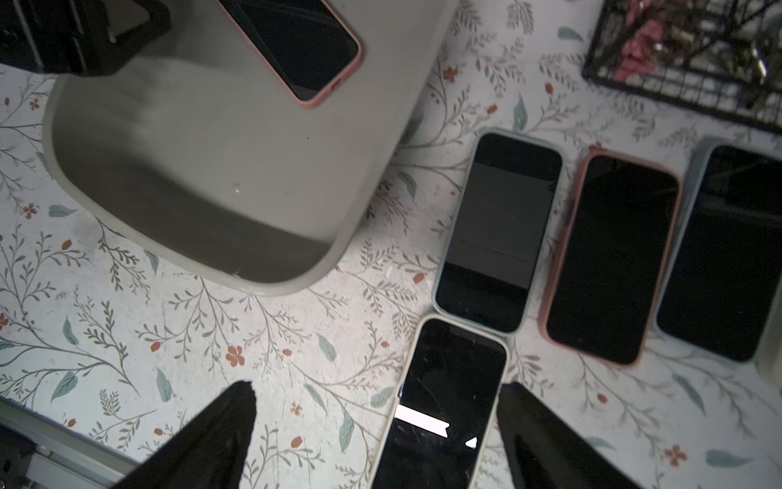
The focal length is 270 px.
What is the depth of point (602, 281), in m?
0.22
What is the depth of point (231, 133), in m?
0.26
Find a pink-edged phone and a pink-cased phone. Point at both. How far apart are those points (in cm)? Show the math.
Pink-edged phone: pixel (607, 269), depth ≈ 21.7 cm
Pink-cased phone: pixel (598, 151), depth ≈ 22.3 cm
Difference across the image ≈ 8.8 cm
Depth difference = 22.3 − 21.7 = 0.6 cm
Distance = √(difference across the image² + depth difference²) = √(8.8² + 0.6²) = 8.8 cm
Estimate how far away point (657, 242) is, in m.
0.21
